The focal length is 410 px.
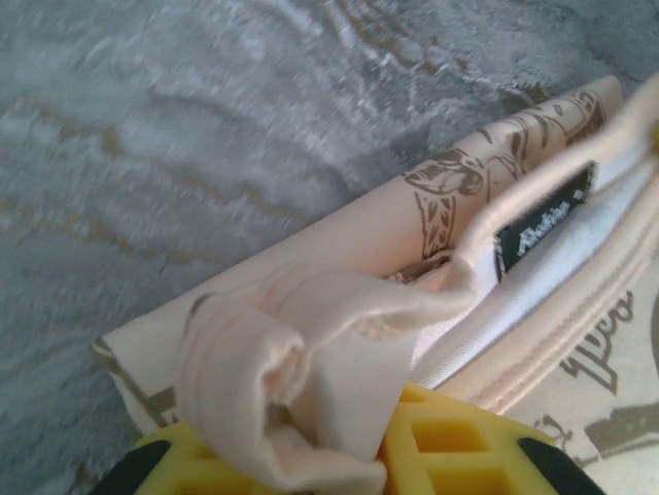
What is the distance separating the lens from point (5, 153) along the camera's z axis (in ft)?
0.25

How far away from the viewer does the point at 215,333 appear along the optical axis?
0.209ft

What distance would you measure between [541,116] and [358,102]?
0.213 ft

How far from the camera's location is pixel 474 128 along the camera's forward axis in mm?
138

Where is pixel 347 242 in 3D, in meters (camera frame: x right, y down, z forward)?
(0.003, -0.001, 0.098)

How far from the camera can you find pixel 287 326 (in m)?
0.06

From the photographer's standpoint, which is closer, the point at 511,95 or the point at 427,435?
the point at 427,435

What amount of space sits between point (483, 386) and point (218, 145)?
88 mm

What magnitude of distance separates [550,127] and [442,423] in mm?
110

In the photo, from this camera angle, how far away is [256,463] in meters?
0.06

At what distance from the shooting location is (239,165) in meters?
0.10

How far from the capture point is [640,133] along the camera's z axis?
0.14m

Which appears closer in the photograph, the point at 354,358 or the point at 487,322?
the point at 354,358

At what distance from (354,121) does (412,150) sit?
21mm

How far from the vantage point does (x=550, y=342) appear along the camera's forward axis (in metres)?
0.11

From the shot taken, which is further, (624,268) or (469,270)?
(624,268)

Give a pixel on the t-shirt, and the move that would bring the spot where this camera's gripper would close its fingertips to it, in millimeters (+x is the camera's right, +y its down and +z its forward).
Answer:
(340,237), offset (0, -38, 6)

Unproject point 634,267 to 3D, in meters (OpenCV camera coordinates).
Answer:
(0.094, 0.006, 0.125)

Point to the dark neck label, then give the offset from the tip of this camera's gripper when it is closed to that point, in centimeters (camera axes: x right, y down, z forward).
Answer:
[544, 219], offset (5.7, -4.3, 1.8)
